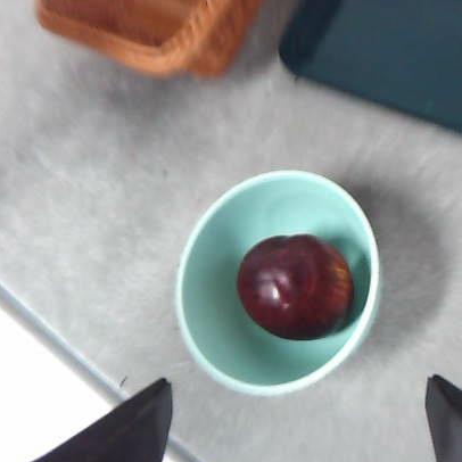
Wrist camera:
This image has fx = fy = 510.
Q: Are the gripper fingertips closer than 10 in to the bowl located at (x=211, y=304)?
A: Yes
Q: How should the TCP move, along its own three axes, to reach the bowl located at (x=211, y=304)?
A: 2.2 in left; 2.6 in down; 7.5 in forward
